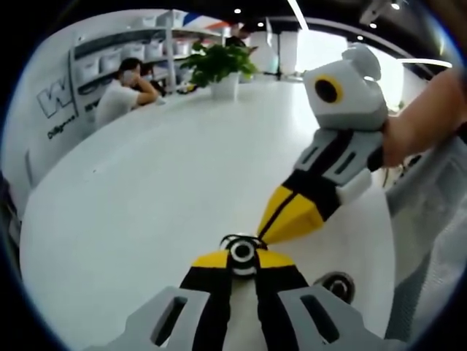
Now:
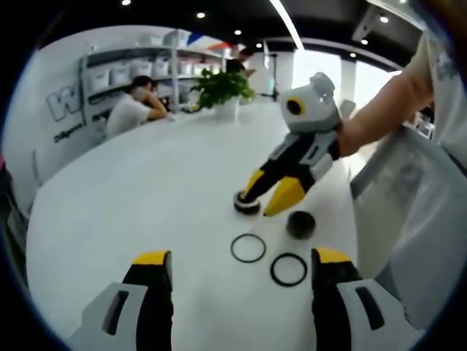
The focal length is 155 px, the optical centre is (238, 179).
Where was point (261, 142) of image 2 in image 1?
[267, 127]
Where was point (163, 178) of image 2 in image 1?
[132, 190]
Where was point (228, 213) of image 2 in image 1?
hidden
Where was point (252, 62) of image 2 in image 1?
[253, 39]
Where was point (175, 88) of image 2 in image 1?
[171, 69]
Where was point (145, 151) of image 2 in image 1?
[123, 146]
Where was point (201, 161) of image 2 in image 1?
[182, 160]
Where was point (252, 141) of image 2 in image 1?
[256, 126]
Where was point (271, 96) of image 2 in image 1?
[275, 74]
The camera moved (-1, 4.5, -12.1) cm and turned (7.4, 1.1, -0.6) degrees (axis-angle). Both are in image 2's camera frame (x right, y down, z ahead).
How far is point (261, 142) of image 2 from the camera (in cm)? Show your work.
Same point in image 1: (267, 127)
Lens distortion: small
Corrected for the turn = (267, 127) rotated by (-7.4, -1.1, 0.6) degrees = (263, 149)
Parallax in y = 149 − 142 = 7 px, too small to triangulate
Estimated depth ≈ 50.4 cm
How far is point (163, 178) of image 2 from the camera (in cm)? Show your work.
Same point in image 1: (132, 190)
Lens distortion: too large to triangulate
Estimated depth ≈ 32.8 cm
